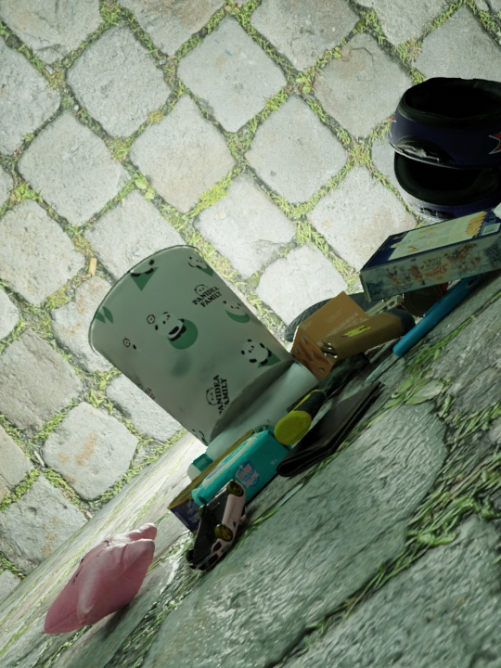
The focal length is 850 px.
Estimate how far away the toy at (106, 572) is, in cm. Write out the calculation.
Opposite edges: (44, 632), (155, 526)
Actual size parallel to the image plane ≈ 18.7 cm
Apparent size = sqrt((155 - 44)^2 + (632 - 526)^2) = 153 px
Distance from the camera = focal length * actual size / apparent size = 850 * 18.7 / 153 = 103.9 cm
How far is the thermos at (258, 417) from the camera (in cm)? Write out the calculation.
Opposite edges: (188, 477), (309, 370)
Actual size parallel to the image plane ≈ 22.8 cm
Apparent size = sqrt((309 - 188)^2 + (477 - 370)^2) = 162 px
Distance from the camera = focal length * actual size / apparent size = 850 * 22.8 / 162 = 119.6 cm
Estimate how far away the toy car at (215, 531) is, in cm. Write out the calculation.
Opposite edges: (234, 480), (204, 571)
Actual size parallel to the image plane ≈ 10.0 cm
Apparent size = sqrt((234 - 204)^2 + (571 - 480)^2) = 96 px
Distance from the camera = focal length * actual size / apparent size = 850 * 10.0 / 96 = 88.5 cm
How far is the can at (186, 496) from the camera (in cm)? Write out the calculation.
Opposite edges: (252, 429), (191, 530)
Actual size parallel to the image plane ≈ 15.3 cm
Apparent size = sqrt((252 - 191)^2 + (530 - 429)^2) = 118 px
Distance from the camera = focal length * actual size / apparent size = 850 * 15.3 / 118 = 110.2 cm
